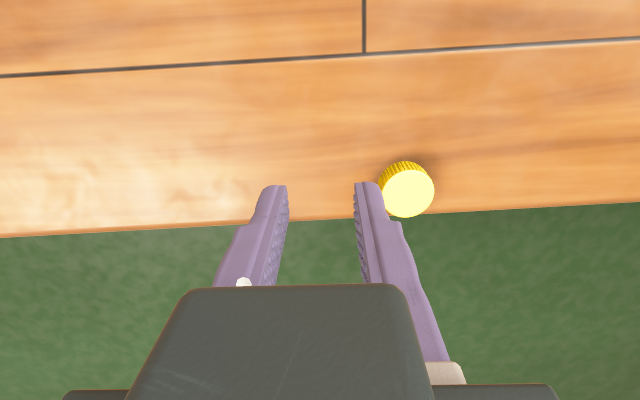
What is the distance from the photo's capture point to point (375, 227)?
0.12 metres

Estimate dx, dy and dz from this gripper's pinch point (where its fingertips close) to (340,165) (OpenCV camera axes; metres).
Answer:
(0.013, -0.022, 0.070)

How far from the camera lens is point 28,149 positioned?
0.23 meters

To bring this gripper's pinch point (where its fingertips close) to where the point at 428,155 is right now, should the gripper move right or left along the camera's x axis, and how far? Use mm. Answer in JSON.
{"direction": "right", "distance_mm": 70}

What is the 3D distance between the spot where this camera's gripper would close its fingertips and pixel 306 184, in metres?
0.08

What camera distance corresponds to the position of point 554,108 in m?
0.23

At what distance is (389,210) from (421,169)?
33 mm

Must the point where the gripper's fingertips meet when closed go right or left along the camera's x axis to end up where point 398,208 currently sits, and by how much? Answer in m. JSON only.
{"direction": "right", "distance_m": 0.050}

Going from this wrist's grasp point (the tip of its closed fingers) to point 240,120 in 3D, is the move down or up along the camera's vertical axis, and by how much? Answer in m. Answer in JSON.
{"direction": "up", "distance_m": 0.049}

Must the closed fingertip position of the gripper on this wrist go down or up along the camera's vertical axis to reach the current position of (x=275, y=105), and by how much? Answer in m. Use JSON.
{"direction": "up", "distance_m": 0.057}

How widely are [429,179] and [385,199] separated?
0.03 metres

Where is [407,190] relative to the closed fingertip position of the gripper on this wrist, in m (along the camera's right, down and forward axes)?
(0.054, -0.006, 0.061)

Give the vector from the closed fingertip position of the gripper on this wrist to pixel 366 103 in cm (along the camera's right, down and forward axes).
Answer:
(2.8, -5.8, 5.2)

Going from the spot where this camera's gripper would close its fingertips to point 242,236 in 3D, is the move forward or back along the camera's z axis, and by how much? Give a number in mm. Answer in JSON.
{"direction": "back", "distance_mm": 44}

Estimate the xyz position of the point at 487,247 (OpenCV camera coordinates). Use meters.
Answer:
(0.538, 0.153, 1.175)

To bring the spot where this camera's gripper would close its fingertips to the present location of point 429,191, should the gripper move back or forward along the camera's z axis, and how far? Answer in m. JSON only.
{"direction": "forward", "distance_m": 0.062}

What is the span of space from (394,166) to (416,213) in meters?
0.03

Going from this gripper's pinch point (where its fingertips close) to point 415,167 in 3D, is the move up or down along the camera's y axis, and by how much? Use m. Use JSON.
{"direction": "up", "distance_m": 0.020}

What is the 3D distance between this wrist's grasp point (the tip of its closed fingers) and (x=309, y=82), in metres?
0.08

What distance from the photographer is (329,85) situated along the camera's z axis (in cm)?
21.6
